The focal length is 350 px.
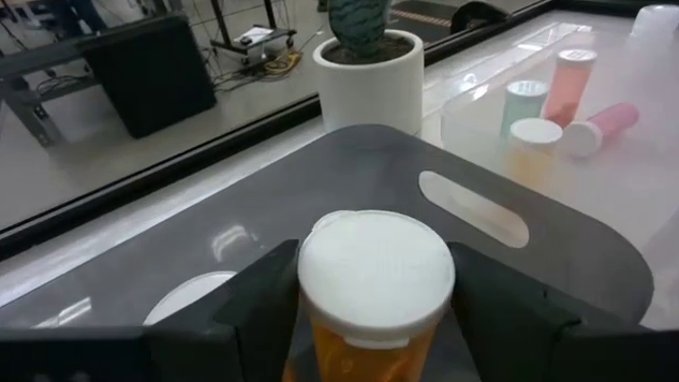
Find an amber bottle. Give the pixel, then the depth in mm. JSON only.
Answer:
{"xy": [367, 342], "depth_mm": 87}

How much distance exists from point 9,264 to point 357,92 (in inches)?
11.10

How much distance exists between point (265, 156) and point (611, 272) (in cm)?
26.3

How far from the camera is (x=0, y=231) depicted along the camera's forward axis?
253 millimetres

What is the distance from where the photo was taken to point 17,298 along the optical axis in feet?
0.73

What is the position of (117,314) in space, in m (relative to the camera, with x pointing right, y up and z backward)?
(-0.132, -0.074, -0.205)

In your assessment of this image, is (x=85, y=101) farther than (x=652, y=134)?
Yes

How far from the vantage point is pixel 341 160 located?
29.0 cm

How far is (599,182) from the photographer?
238 mm

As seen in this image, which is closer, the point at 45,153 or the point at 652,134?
the point at 652,134

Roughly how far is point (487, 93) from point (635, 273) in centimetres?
22.5

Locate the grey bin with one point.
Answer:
(576,251)

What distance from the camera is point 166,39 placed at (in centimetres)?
213.0

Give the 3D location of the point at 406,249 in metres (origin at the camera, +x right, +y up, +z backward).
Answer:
(0.019, -0.017, -0.100)

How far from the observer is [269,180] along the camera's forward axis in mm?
284

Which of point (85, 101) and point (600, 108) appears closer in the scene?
point (600, 108)

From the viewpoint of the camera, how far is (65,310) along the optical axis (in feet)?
0.69

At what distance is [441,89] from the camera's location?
14.91 inches

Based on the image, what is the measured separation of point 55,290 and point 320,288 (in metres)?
0.23
